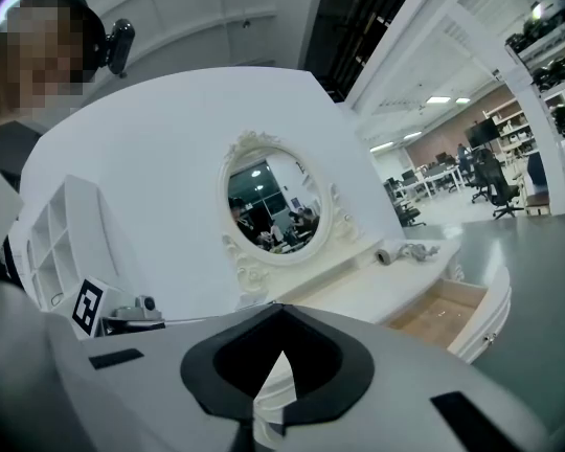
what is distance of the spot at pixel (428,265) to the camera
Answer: about 413 mm
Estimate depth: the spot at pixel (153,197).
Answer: about 707 mm
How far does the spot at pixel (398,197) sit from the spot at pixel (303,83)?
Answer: about 4231 mm
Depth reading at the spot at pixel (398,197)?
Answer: about 3771 mm
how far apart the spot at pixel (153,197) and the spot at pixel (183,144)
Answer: about 329 mm
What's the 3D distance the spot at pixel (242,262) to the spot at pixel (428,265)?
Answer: about 753 mm
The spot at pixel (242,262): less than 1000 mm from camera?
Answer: yep
